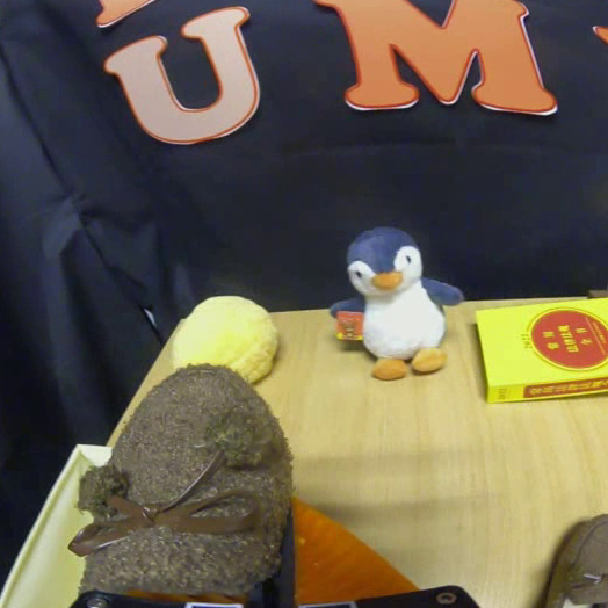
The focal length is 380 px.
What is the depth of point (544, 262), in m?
0.583
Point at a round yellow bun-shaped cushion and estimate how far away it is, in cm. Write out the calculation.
Pixel: (229, 333)
Opposite edges: (179, 326), (276, 345)
Size in pixels = sqrt((276 - 179)^2 + (345 - 326)^2) = 99 px
Actual size: about 14.6 cm
Distance = focal length * actual size / size in pixels = 380 * 14.6 / 99 = 56.0 cm
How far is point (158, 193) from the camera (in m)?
0.765
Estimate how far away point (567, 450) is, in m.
0.352
